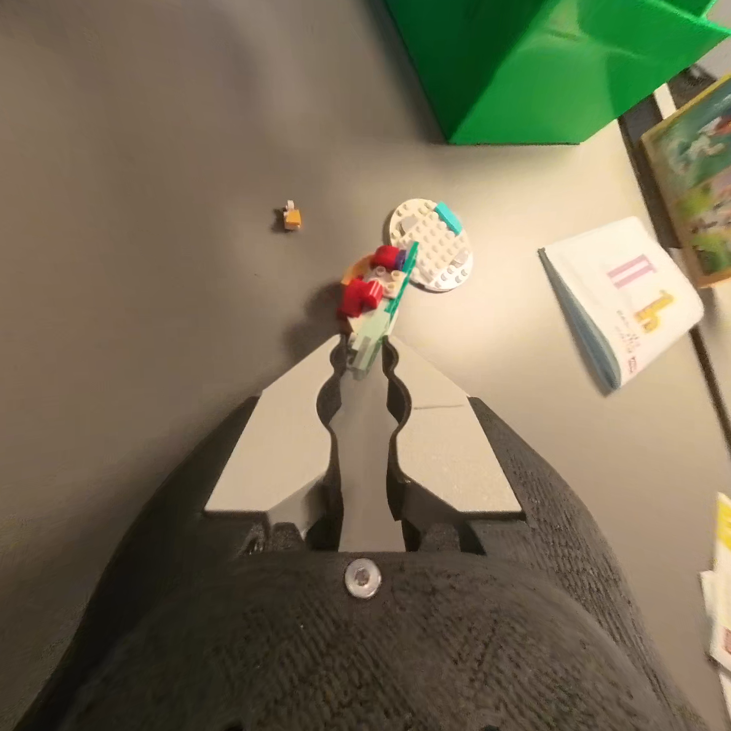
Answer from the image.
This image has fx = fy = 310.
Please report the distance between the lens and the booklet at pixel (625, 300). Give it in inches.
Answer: around 10.1 inches
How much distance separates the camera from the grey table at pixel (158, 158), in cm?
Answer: around 14.8 centimeters
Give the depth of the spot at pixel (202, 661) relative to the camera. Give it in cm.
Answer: around 4.2 centimeters
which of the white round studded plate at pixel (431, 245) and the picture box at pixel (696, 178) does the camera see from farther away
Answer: the picture box
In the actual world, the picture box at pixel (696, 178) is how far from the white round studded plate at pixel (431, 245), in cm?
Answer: around 36.1 centimeters
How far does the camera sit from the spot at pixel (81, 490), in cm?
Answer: around 11.2 centimeters
